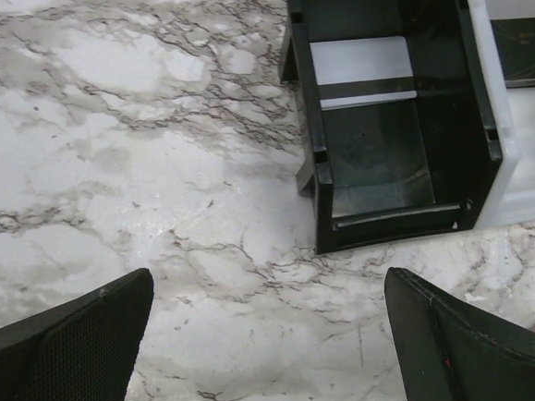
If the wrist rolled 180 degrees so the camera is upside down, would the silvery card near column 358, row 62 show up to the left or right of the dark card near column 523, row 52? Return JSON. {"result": "right"}
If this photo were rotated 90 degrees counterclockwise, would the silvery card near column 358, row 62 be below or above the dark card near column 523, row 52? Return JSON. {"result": "below"}
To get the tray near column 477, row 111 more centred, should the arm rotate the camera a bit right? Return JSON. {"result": "yes"}
